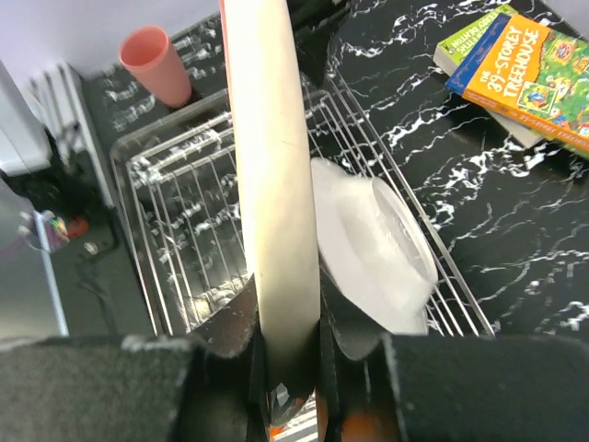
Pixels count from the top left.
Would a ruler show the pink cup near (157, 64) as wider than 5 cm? Yes.
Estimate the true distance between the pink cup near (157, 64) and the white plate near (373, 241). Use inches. 16.5 in.
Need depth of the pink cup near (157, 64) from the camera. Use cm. 51.1 cm.
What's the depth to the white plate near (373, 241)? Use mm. 290 mm.
